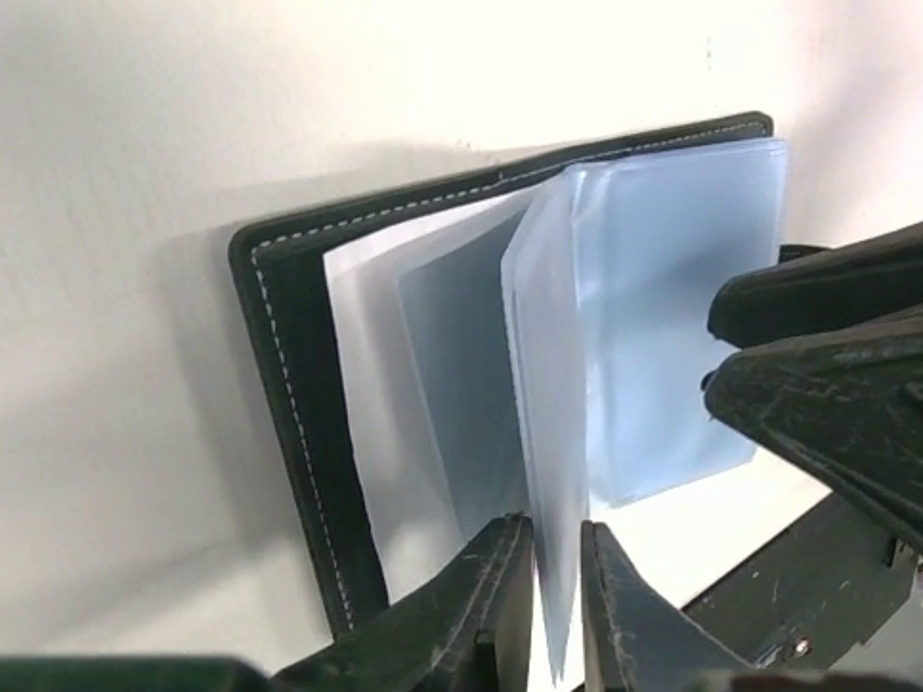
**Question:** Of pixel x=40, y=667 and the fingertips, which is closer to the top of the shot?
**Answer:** the fingertips

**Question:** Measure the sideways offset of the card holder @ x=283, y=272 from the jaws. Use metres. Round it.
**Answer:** left: 0.05 metres

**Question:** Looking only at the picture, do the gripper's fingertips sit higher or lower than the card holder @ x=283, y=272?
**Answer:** lower

